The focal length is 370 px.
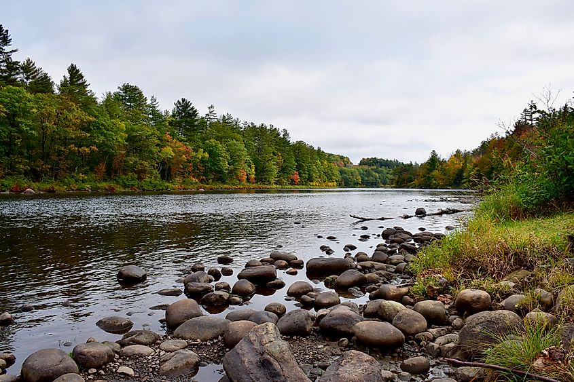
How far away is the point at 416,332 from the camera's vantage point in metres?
6.27

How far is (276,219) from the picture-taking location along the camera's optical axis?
25781 mm

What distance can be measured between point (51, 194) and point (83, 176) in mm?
10508

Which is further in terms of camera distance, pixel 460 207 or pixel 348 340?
pixel 460 207

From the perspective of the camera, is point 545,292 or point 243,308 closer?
point 545,292

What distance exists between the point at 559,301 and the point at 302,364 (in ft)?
13.0

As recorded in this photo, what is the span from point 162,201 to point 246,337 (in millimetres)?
35348

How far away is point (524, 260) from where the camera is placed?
8.08 metres

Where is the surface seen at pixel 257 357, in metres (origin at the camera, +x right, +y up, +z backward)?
(-0.39, -2.17, -4.79)

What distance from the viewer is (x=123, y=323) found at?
23.0ft

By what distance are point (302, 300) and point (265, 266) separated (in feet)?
7.40

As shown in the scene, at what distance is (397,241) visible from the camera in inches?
664

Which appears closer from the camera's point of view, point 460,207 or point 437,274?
point 437,274

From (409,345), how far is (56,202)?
34.5 metres

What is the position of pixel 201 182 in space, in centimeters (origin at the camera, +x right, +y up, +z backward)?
(-1835, 175, -7881)

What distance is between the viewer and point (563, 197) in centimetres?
1179

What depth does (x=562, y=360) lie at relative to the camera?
142 inches

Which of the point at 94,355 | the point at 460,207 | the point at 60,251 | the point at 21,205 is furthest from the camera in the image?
the point at 460,207

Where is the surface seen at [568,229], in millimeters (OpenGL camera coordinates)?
(6613, -908, -8625)

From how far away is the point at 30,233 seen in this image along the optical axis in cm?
1672

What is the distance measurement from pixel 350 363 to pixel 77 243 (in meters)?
14.2

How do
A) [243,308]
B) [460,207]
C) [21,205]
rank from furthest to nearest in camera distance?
[460,207], [21,205], [243,308]

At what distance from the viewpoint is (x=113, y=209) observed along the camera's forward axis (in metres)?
28.6
